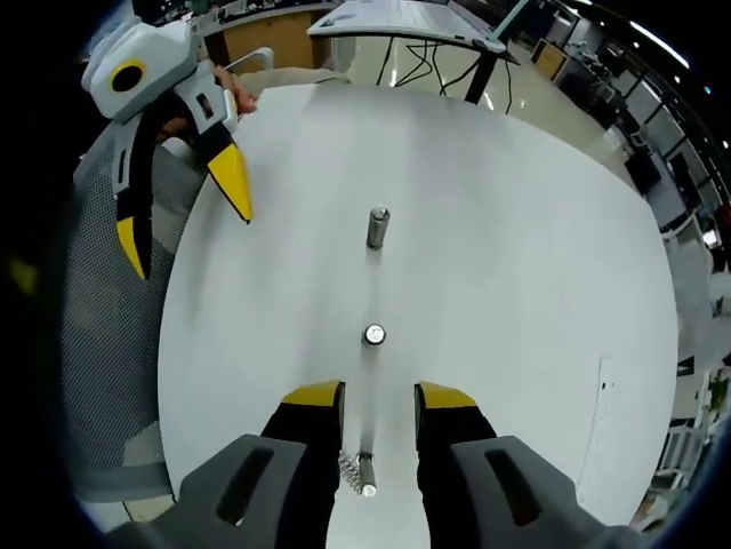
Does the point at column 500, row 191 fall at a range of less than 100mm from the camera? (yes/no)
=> No
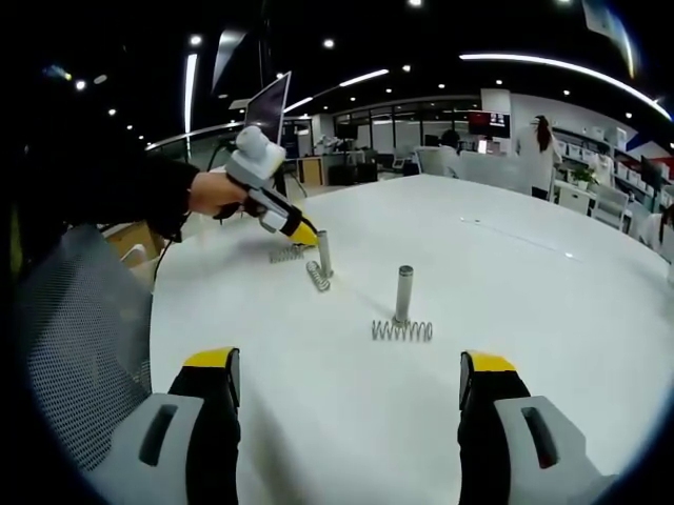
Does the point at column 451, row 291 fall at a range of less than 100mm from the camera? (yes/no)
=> No
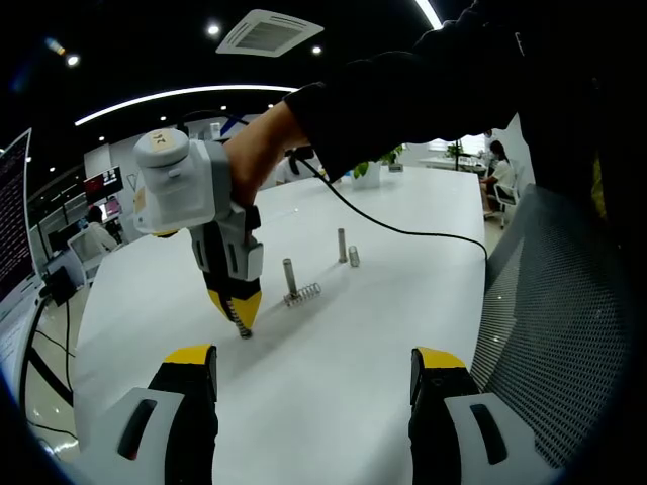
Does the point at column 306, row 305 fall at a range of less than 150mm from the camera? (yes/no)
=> No
